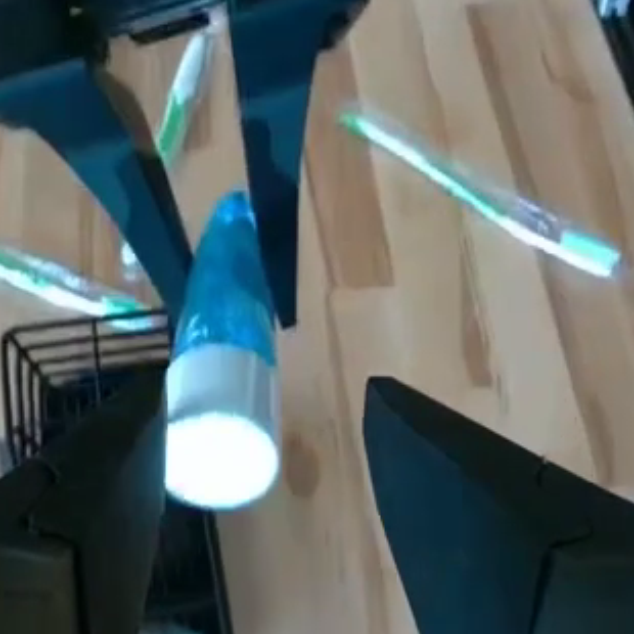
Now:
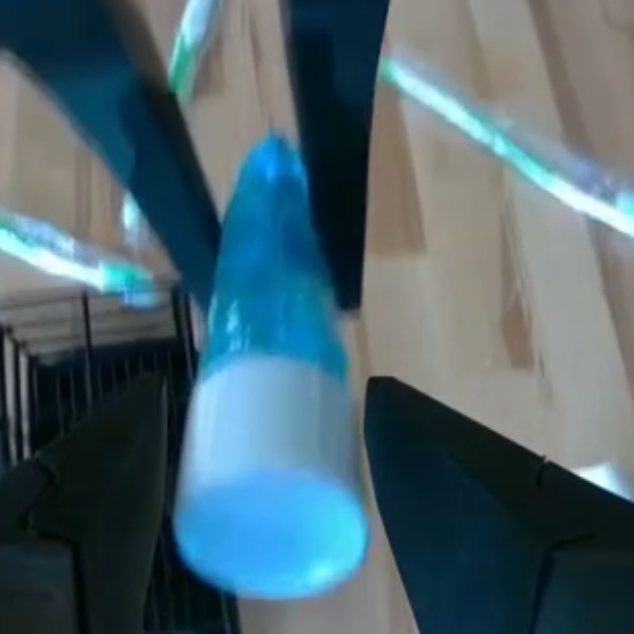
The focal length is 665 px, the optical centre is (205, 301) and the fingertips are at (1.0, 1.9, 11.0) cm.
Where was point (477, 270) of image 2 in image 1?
[440, 299]
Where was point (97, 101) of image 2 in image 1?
[100, 165]
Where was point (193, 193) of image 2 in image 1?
[174, 238]
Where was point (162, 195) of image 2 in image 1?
[151, 241]
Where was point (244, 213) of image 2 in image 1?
[207, 248]
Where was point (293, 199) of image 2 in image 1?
[245, 235]
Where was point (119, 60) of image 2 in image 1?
[119, 133]
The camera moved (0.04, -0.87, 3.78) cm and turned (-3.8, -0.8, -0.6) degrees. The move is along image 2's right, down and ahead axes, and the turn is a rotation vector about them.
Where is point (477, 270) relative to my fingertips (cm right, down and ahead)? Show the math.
Match in image 1: (440, 299)
Lens distortion: small
With the camera's turn undone = (440, 299) rotated by (3.8, 0.8, 0.6) degrees = (451, 257)
Parallax in x = 451 - 477 = -26 px
Pixels from centre = 451 - 205 = 246 px
Depth = (focal length × move right - pixels from centre × move ahead) / parallax = (665 × 0.04 - 246 × 3.78) / (-26) = (26.6 - 929.88) / (-26) = -903.28 / (-26) = 34.7 cm
Right of the camera = (x - centre x) × depth / focal length = (477 - 205) × 34.7 / 665 = 14.2 cm
Down from the camera = (y - centre y) × depth / focal length = (270 - 301) × 34.7 / 665 = -1.6 cm
Offset = (right, down, depth) - fingertips = (14.2, -1.6, 34.7) - (1.0, 1.9, 11.0) = (13.2, -3.5, 23.7) cm
Between the fingers? no
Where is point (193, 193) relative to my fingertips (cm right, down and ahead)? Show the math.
Match in image 1: (174, 238)
Lens distortion: small
With the camera's turn undone = (174, 238) rotated by (3.8, 0.8, 0.6) degrees = (184, 193)
Parallax in x = 184 - 193 = -9 px, too small to triangulate
Estimated depth ≈ 11.6 cm
Right of the camera = (x - centre x) × depth / focal length = (193 - 205) × 11.6 / 665 = -0.2 cm
Down from the camera = (y - centre y) × depth / focal length = (193 - 301) × 11.6 / 665 = -1.9 cm
Offset = (right, down, depth) - fingertips = (-0.2, -1.9, 11.6) - (1.0, 1.9, 11.0) = (-1.2, -3.8, 0.6) cm
Between the fingers? no
